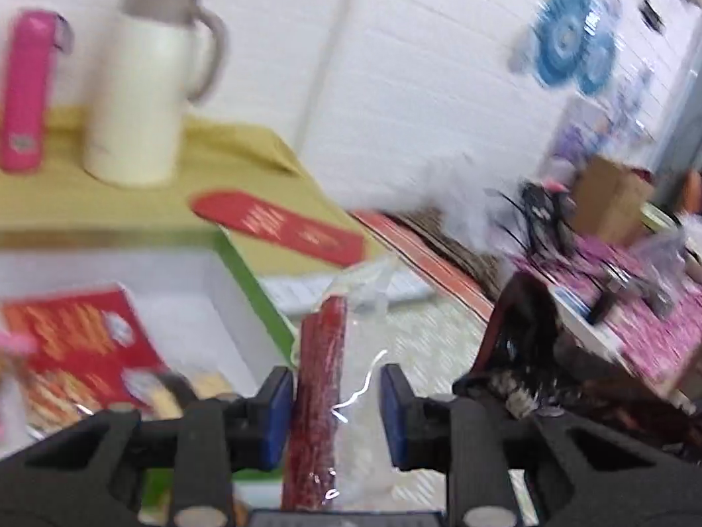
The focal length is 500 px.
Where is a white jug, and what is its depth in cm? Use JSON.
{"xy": [148, 81], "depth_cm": 53.0}
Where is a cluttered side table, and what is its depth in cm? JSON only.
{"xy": [631, 280], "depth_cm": 116.1}
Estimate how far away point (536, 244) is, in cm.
111.4
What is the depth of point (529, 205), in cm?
111.1
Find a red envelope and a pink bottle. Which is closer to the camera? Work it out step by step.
Red envelope: pixel (280, 223), depth ≈ 62.5 cm
Pink bottle: pixel (25, 94), depth ≈ 47.6 cm
Compare the depths: 47.6 < 62.5
Answer: pink bottle
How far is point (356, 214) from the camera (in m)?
0.970
